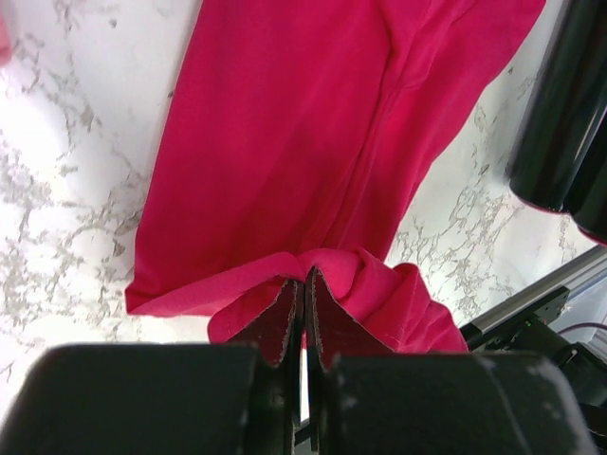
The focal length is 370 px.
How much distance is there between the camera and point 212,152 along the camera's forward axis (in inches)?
7.85

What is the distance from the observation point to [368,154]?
241 millimetres

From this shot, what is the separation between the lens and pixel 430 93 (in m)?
0.230

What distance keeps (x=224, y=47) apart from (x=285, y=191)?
88mm

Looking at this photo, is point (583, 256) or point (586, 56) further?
point (583, 256)

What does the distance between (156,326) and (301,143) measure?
0.507 ft

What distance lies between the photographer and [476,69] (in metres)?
0.230

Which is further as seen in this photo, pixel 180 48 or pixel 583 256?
pixel 583 256

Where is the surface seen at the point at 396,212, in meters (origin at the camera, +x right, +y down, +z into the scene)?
(0.065, -0.012, 0.276)

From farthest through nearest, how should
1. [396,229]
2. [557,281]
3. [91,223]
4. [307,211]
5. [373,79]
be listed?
[557,281]
[396,229]
[307,211]
[373,79]
[91,223]

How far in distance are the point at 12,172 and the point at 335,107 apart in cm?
16.5

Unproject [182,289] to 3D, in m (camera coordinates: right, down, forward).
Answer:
(-0.068, 0.033, 0.200)

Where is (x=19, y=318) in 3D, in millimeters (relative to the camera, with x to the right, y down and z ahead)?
(-160, 49, 202)

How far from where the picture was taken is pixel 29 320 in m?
0.206

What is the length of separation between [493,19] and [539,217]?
0.898 ft

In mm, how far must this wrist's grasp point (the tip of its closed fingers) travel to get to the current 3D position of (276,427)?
92

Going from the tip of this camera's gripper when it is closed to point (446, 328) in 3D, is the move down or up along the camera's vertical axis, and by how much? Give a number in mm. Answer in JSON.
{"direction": "down", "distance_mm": 41}

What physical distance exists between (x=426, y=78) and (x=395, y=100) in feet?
0.069

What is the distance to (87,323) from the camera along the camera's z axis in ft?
0.733

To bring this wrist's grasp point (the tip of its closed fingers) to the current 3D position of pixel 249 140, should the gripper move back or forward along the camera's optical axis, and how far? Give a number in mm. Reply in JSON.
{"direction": "forward", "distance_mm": 55}

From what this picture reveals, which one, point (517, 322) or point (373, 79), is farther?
point (517, 322)

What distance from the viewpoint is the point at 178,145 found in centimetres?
19.1

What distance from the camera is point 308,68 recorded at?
199mm

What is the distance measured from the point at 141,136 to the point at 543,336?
55.0cm

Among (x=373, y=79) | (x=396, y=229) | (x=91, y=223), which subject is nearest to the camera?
(x=91, y=223)

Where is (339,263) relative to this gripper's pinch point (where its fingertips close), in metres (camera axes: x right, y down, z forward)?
(0.016, -0.002, 0.031)

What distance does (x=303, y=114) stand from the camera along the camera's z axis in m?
0.211
